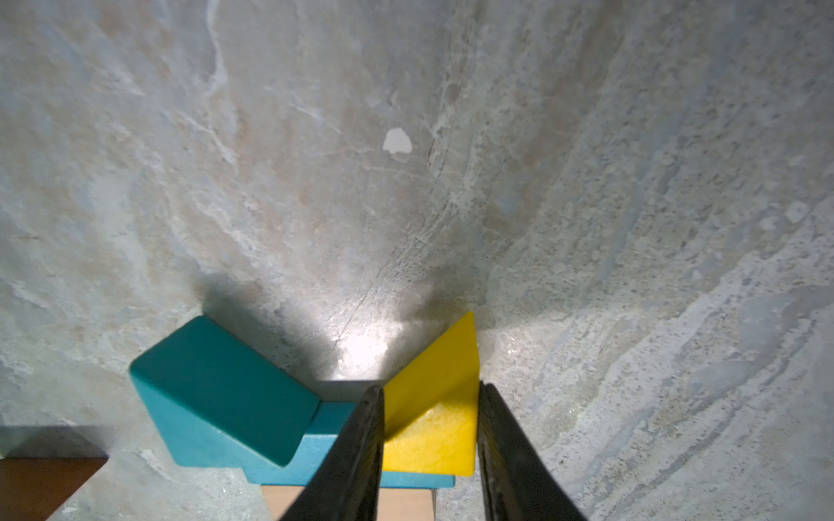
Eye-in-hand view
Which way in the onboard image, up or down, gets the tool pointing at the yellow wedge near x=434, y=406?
Go up.

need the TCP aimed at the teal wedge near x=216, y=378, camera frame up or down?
In the picture, up.

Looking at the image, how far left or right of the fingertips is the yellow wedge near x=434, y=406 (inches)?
0.1 in right, approximately.

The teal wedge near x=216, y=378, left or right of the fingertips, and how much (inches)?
2.7 in left, roughly.

